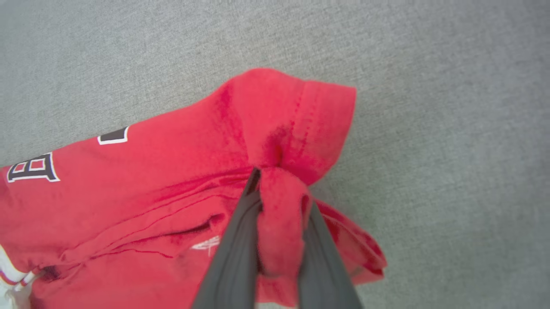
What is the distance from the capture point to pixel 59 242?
16.7cm

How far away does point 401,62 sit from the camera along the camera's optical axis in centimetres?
12.2

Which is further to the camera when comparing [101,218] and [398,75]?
[101,218]

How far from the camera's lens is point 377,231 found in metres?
0.121

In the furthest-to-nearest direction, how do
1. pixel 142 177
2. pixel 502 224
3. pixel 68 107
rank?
1. pixel 68 107
2. pixel 142 177
3. pixel 502 224

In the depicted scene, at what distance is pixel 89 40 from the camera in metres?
0.184

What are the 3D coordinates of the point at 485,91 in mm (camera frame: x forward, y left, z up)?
(112, -119, 34)

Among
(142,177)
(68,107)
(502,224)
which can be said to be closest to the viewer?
(502,224)

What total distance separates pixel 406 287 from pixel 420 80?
0.400ft

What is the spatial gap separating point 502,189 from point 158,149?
0.205 m

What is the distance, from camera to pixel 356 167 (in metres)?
0.125

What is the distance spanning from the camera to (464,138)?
113 mm

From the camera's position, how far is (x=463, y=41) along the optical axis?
116 mm

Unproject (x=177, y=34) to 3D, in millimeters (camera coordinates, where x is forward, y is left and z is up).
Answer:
(159, 73, 90)

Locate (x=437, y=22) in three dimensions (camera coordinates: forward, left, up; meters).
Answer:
(0.120, -0.098, 0.076)

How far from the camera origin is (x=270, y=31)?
141 millimetres

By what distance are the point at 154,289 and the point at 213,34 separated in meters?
0.187

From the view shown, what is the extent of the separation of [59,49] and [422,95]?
0.314 meters

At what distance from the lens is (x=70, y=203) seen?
16.2cm

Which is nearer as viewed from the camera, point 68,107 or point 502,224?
point 502,224

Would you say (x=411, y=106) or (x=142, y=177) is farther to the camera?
(x=142, y=177)

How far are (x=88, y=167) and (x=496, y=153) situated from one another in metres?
0.268

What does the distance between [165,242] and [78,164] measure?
95 mm
